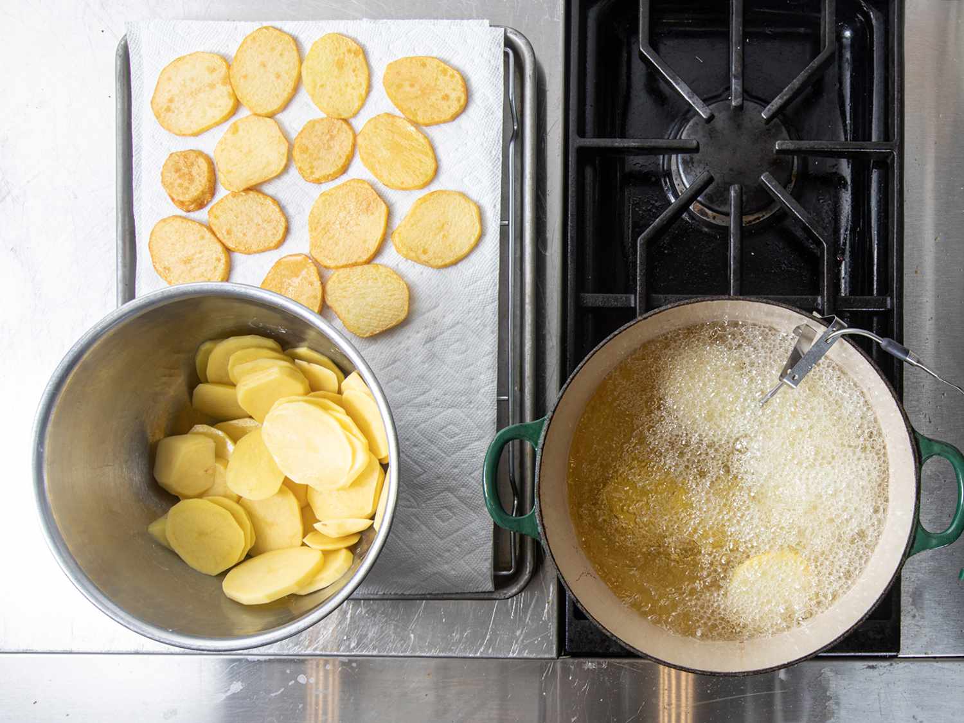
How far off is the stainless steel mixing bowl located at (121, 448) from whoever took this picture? approx. 71.5 cm
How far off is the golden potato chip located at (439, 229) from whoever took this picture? approx. 77.7 cm
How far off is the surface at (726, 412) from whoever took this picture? approx. 67.7 cm
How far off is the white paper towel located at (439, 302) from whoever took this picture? approx. 78.3 cm
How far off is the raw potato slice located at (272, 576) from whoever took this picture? approx. 69.4 cm
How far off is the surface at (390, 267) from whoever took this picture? approx. 79.0 cm
